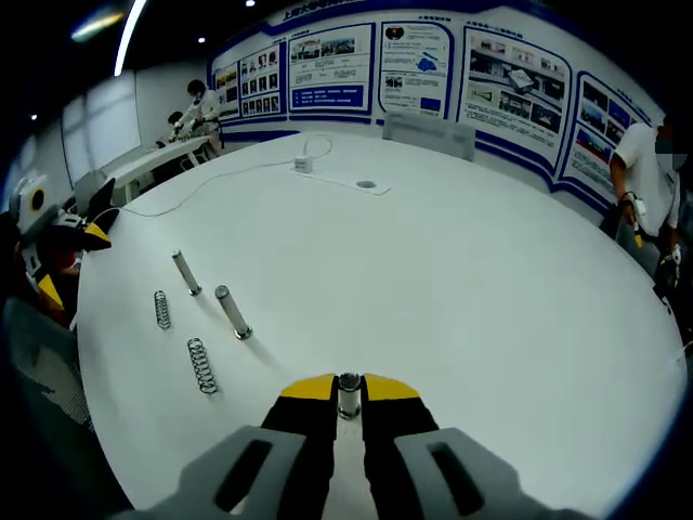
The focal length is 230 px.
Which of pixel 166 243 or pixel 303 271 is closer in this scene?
pixel 303 271

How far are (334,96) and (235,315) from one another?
8.474ft

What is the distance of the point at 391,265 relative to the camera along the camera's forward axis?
10.46 inches

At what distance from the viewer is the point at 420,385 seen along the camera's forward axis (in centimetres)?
15.9

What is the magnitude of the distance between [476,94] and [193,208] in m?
2.066

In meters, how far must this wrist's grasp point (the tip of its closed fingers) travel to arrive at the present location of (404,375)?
0.061

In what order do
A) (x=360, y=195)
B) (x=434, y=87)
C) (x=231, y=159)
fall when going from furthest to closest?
(x=434, y=87) > (x=231, y=159) > (x=360, y=195)

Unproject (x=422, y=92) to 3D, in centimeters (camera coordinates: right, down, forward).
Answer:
(63.1, -153.2, 149.5)

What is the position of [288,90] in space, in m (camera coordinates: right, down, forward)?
(-0.773, -2.211, 2.143)

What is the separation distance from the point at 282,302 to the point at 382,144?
0.813 m

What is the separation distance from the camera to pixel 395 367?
17.1 cm

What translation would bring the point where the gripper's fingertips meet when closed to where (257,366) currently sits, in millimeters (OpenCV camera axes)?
(-81, 20, 40)

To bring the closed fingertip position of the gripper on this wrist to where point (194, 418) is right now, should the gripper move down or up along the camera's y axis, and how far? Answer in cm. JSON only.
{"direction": "down", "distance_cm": 5.9}

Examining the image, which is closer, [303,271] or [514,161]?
[303,271]

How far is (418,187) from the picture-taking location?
0.461 m

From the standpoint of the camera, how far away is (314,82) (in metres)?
1.929

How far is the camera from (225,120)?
121.15 inches

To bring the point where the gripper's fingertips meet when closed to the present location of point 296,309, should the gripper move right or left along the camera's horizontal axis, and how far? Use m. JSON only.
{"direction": "left", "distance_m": 0.056}

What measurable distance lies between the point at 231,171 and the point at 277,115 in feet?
8.853

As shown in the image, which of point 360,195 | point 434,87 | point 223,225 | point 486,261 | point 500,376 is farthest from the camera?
point 434,87

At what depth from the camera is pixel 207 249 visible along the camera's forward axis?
0.917 ft

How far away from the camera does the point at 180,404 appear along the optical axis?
0.126 m

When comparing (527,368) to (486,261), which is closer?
(527,368)

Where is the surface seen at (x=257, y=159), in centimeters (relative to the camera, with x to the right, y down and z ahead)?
(-29.7, -34.4, 62.8)

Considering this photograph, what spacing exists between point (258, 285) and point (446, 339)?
19.9 cm

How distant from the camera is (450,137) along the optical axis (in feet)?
2.706

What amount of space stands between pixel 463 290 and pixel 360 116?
2335 millimetres
